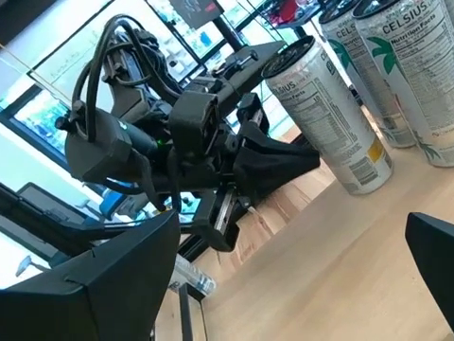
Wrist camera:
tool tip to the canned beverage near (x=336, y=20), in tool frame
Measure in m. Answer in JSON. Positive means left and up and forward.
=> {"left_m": -0.043, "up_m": 0.083, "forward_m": 0.187}
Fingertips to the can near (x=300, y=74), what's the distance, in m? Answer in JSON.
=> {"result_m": 0.165}
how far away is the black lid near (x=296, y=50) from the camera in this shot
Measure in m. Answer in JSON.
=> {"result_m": 0.253}
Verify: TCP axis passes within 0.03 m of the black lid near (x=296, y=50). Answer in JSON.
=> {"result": false}
